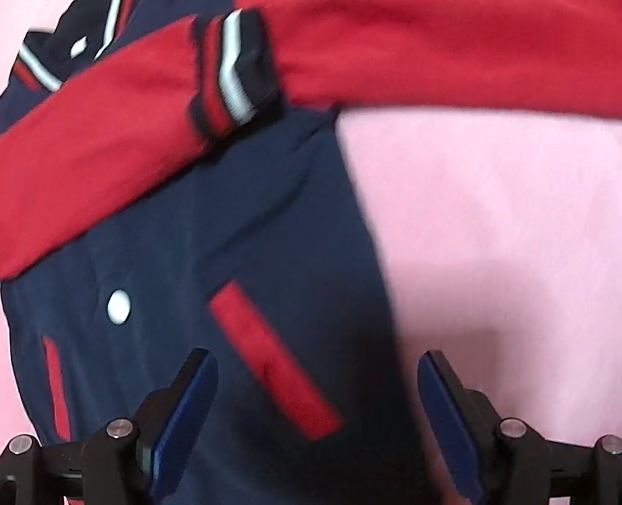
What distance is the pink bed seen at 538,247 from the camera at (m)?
0.169 m.
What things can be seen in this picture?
A navy and red jacket, a pink cloth surface beneath it, and two gripper fingers.
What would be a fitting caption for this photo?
A robot gripper hovers over a varsity-style jacket spread on pink fabric.
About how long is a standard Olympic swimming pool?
50 metres
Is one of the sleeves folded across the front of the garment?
Yes, it is.
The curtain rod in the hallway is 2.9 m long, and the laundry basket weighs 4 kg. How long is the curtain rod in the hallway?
2.9 m
